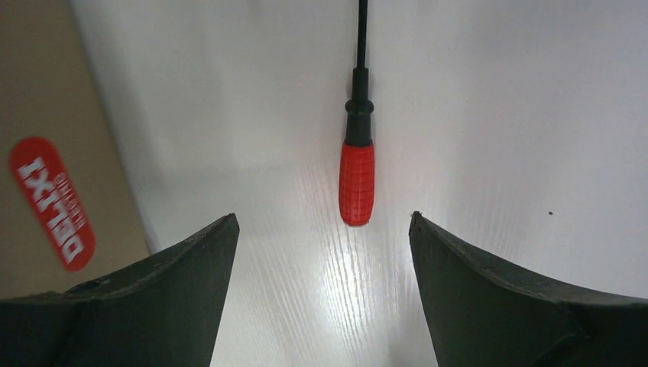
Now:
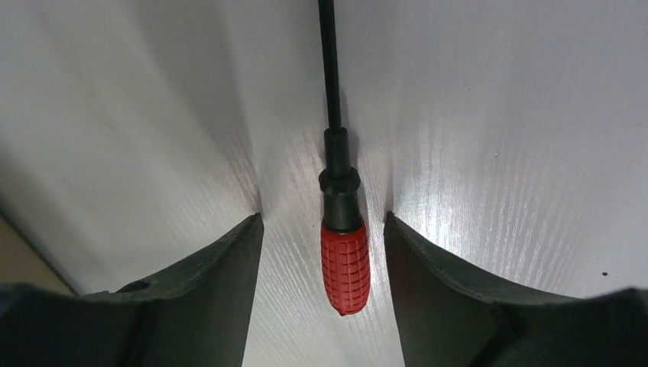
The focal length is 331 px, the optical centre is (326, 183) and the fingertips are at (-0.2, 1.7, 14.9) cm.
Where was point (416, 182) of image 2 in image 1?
[410, 118]
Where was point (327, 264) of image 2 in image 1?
[344, 175]
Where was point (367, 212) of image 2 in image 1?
[375, 139]
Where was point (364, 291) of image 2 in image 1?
[369, 203]
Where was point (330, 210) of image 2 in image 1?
[351, 128]
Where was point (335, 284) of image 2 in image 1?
[348, 192]
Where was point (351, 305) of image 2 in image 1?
[358, 215]
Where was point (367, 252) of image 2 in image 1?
[373, 172]
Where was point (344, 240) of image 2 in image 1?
[360, 152]
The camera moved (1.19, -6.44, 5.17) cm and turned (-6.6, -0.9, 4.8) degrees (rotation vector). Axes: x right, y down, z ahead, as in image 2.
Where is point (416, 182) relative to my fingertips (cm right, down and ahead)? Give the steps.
Same point in image 1: (410, 118)
Lens distortion: small
Without the rotation = (410, 118) rotated by (6.6, 0.9, -4.8) degrees = (411, 70)
Shift in y = 70 - 182 = -112 px
Pixels from centre = 70 - 183 = -113 px
Depth = (focal length * move down - pixels from centre * move ahead) / shift = (331 * (-6.44) - (-113) * 5.17) / (-112) = (-2131.64 - (-584.21)) / (-112) = -1547.43 / (-112) = 13.8 cm
Right of the camera = (x - centre x) * depth / focal length = (416 - 326) * 13.8 / 331 = 3.8 cm
Down from the camera = (y - centre y) * depth / focal length = (182 - 183) * 13.8 / 331 = 0.0 cm
From the fingertips = (right, down, depth) - fingertips = (3.8, 0.0, 13.8) - (-0.2, 1.7, 14.9) = (4.0, -1.7, -1.1) cm
Between the fingers? no
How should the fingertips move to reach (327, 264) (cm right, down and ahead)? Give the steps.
Same point in image 1: (344, 175)
Lens distortion: small
Without the rotation = (344, 175) rotated by (6.6, 0.9, -4.8) degrees = (347, 135)
Shift in y = 135 - 264 = -129 px
Pixels from centre = 135 - 183 = -48 px
Depth = (focal length * move down - pixels from centre * move ahead) / shift = (331 * (-6.44) - (-48) * 5.17) / (-129) = (-2131.64 - (-248.16)) / (-129) = -1883.48 / (-129) = 14.6 cm
Right of the camera = (x - centre x) * depth / focal length = (327 - 326) * 14.6 / 331 = 0.0 cm
Down from the camera = (y - centre y) * depth / focal length = (264 - 183) * 14.6 / 331 = 3.6 cm
From the fingertips = (right, down, depth) - fingertips = (0.0, 3.6, 14.6) - (-0.2, 1.7, 14.9) = (0.2, 1.9, -0.3) cm
Between the fingers? yes
